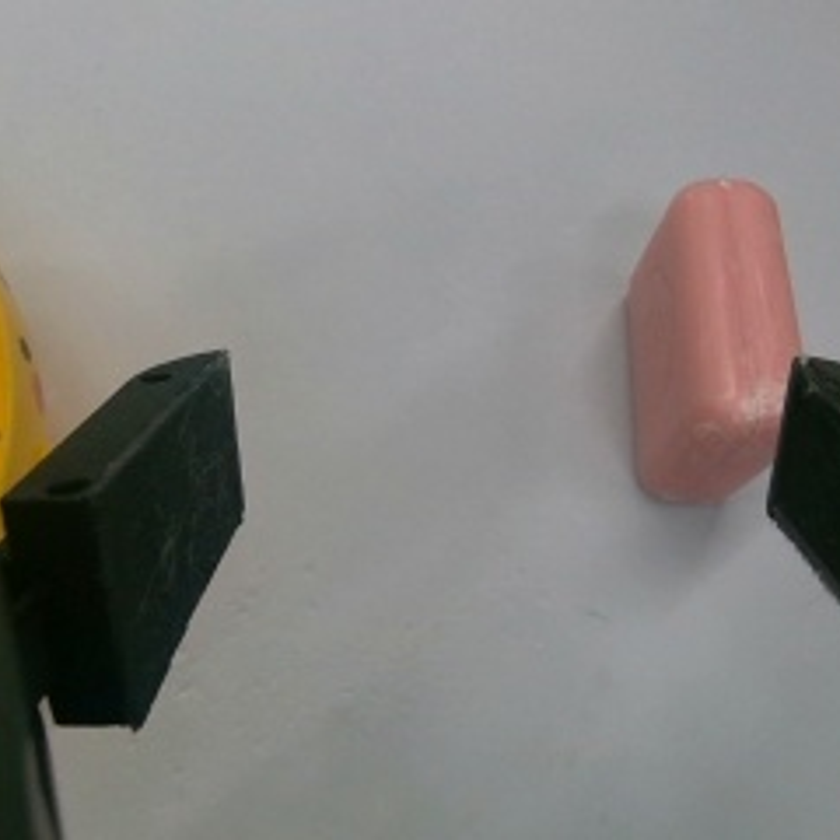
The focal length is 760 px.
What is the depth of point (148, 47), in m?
0.278
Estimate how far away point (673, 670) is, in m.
0.199
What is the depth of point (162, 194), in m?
0.250
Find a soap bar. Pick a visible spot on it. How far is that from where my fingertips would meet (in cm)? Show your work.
Where the fingertips would meet: at (492, 387), depth ≈ 10.8 cm
Soap bar: at (712, 323), depth ≈ 18.5 cm
Ahead = object depth - fingertip depth = 18.5 - 10.8 = 7.7 cm
Right of the fingertips ≈ 5.7 cm
Down from the fingertips ≈ -1.9 cm
Distance = √(ahead² + right² + down²) = √(7.7² + 5.7² + (-1.9)²) = 9.8 cm
